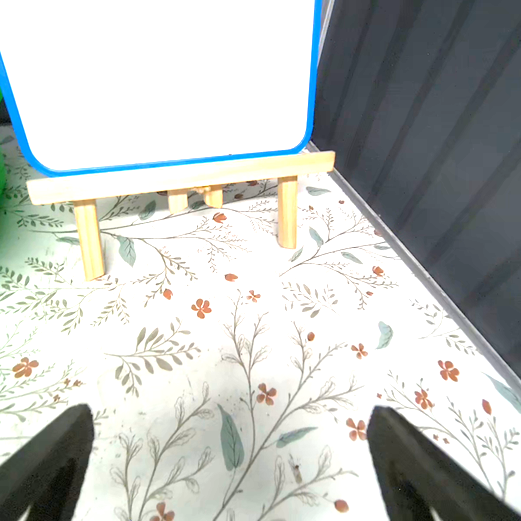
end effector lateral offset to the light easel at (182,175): left: 4.0 cm
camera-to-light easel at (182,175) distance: 21.2 cm
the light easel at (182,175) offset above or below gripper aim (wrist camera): up: 4.2 cm
